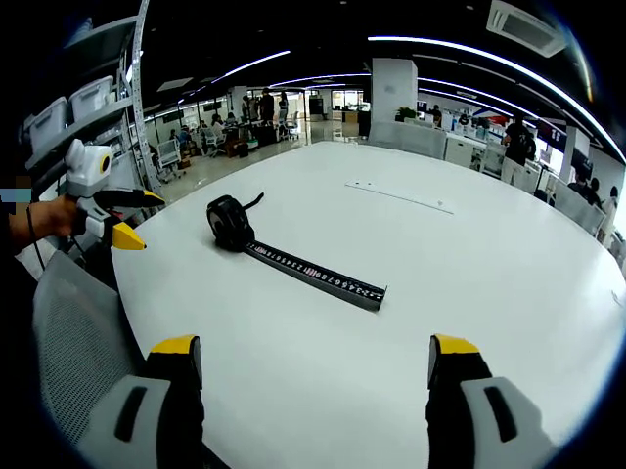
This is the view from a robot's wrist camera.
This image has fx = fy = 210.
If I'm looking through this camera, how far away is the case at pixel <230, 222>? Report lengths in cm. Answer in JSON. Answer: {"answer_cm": 31.1}
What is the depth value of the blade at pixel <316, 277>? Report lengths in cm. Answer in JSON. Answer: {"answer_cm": 27.4}
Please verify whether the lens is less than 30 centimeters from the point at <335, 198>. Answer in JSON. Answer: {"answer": false}
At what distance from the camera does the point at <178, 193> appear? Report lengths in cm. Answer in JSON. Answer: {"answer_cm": 262.8}
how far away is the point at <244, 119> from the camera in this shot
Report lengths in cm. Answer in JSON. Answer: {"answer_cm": 445.2}
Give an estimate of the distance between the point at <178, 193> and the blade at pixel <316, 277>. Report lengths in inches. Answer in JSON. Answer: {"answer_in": 128.8}
